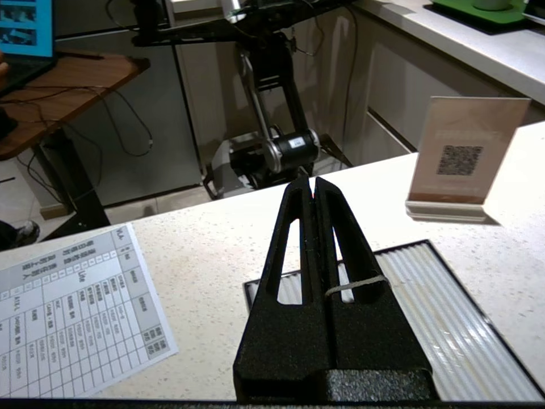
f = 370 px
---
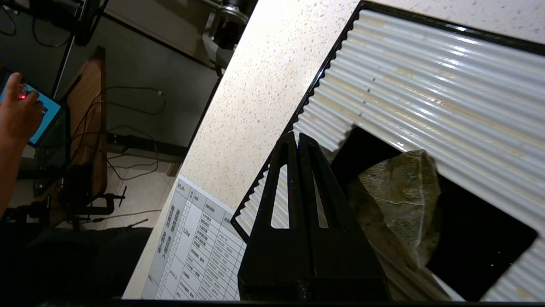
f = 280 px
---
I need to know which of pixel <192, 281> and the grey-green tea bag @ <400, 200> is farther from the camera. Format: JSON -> {"answer": "pixel <192, 281>"}
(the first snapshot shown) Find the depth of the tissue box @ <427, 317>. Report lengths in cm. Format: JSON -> {"answer_cm": 21.3}
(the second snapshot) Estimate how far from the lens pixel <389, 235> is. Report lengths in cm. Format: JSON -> {"answer_cm": 10.2}
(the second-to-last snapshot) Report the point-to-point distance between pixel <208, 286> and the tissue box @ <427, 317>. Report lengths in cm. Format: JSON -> {"answer_cm": 26.4}
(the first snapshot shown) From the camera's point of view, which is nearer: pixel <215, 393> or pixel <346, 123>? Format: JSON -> {"answer": "pixel <215, 393>"}
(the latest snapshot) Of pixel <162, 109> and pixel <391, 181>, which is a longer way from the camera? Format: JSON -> {"answer": "pixel <162, 109>"}
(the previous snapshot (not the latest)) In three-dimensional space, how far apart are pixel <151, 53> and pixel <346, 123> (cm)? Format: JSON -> {"answer_cm": 87.4}
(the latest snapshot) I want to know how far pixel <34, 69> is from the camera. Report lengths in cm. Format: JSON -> {"answer_cm": 111.7}
